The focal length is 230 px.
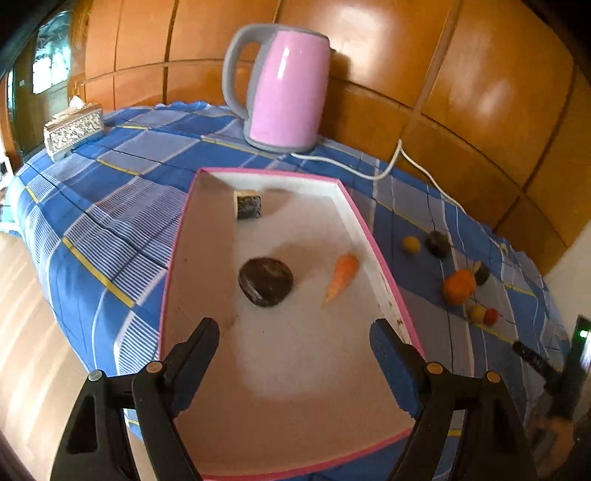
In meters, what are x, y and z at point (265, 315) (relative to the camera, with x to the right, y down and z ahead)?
(-0.022, 0.046, 0.178)

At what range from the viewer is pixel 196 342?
0.079 m

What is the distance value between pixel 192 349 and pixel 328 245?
19.4 centimetres

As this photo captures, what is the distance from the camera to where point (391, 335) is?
0.088 metres

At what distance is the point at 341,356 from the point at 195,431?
0.125 metres

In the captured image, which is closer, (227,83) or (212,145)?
(227,83)

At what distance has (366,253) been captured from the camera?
23.3 cm

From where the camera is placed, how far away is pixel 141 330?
0.144 meters

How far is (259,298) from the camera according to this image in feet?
0.550

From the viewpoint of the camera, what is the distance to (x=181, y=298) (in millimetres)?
169

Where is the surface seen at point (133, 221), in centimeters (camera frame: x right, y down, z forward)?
(-18.1, -4.1, 20.9)

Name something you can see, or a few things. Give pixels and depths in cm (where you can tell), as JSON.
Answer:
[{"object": "dark round flattened fruit", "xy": [265, 282], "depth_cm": 17.1}, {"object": "shallow pink-rimmed white tray", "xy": [370, 243], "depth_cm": 22.7}, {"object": "wooden panelled wall", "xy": [462, 85]}, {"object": "small orange carrot", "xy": [342, 277], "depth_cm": 20.2}]

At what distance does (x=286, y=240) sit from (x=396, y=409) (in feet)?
0.639

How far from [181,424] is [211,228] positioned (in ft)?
0.607

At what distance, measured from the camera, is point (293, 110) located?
0.326 meters

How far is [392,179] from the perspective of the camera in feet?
1.428

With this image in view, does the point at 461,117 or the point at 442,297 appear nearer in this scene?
the point at 442,297

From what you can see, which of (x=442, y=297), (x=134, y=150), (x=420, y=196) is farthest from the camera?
(x=420, y=196)
